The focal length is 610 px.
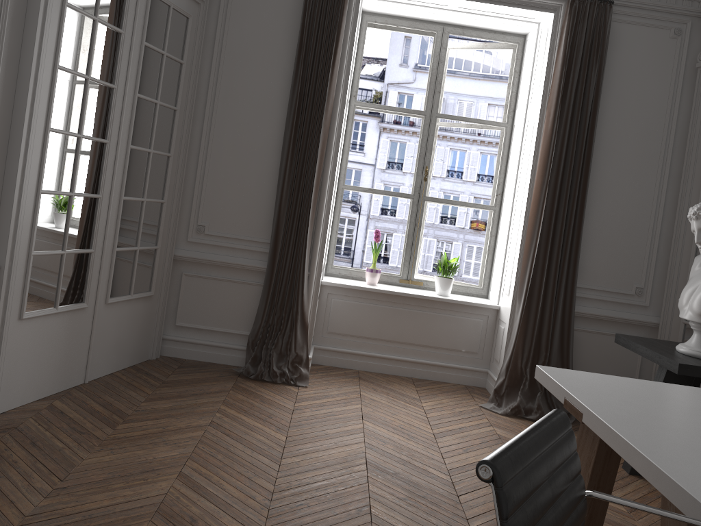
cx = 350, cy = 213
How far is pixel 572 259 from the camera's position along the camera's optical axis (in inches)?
178

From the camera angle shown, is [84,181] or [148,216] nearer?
[84,181]

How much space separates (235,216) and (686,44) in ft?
12.1

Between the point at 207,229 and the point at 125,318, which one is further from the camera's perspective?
the point at 207,229

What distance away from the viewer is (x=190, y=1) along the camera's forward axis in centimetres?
431

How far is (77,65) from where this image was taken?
10.9 ft

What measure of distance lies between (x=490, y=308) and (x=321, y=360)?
4.79 ft

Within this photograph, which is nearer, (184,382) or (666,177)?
(184,382)

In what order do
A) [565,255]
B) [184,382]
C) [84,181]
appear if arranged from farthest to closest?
[565,255], [184,382], [84,181]

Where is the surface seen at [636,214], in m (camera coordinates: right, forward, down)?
(2.20, 4.65, 0.00)

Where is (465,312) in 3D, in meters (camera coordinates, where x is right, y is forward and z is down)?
(0.95, 5.00, 0.82)

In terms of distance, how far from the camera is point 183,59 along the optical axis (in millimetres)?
4311

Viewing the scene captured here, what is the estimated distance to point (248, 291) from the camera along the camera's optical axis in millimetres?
4620

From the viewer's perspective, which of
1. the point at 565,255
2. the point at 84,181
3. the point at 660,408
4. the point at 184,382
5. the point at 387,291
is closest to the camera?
the point at 660,408

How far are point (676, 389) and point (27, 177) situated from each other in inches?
127

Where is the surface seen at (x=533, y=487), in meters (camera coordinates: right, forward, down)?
(0.35, 1.15, 0.52)

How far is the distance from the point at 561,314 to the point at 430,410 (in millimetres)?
1245

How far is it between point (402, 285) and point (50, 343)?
9.41ft

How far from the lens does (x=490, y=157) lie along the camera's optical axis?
26.6 feet

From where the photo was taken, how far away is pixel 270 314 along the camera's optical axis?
4512 mm

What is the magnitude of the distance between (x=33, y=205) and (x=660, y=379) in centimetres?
366

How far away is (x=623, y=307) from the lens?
15.3ft

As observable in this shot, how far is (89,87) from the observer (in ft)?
11.3
